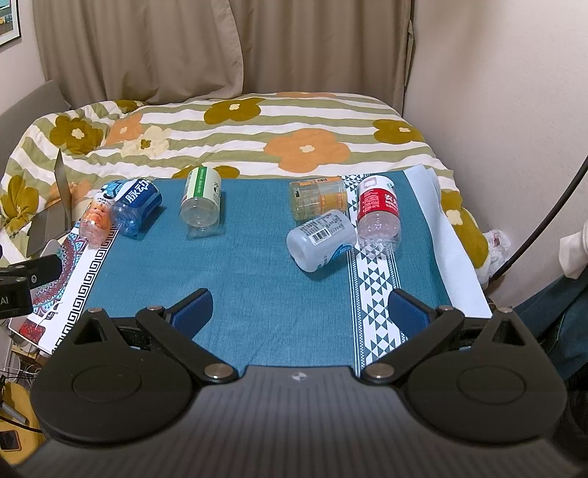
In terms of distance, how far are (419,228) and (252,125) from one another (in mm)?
814

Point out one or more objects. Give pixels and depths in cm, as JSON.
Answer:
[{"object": "yellow-orange cup", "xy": [317, 196], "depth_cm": 39.0}, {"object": "white barcode cup", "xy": [320, 239], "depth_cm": 32.7}]

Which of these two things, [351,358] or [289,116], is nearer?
[351,358]

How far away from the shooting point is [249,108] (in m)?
1.088

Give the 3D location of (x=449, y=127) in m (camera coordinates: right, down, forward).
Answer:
(0.627, -0.414, 0.951)

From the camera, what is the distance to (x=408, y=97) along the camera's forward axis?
1.263 metres

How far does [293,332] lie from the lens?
30.3 cm

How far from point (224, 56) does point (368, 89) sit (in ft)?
2.628

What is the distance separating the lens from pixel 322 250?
0.327m

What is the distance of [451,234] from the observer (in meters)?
0.332

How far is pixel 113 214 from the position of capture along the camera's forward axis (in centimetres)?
37.8

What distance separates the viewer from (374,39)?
1159 mm

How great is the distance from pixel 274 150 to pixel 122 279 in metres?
0.677

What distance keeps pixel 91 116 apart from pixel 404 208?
1580mm

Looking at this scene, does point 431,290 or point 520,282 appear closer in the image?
point 431,290

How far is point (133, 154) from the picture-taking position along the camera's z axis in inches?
36.65

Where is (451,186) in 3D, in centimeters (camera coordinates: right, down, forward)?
(43.6, -11.7, 68.5)

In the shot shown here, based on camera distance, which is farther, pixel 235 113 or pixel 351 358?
pixel 235 113
